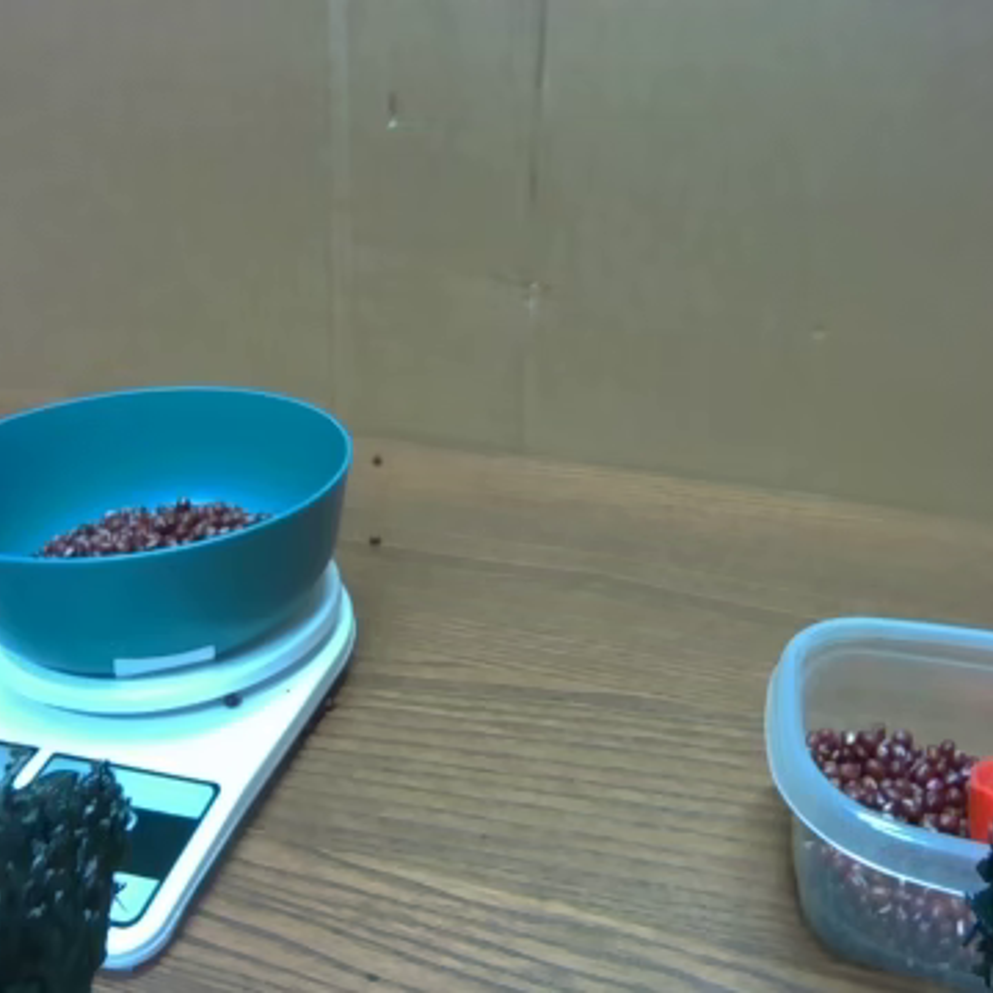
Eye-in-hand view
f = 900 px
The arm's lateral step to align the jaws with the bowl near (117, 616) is sixteen centimetres to the left.
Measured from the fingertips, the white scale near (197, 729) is twenty-eight centimetres away.
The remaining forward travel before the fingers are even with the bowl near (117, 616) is nineteen centimetres.
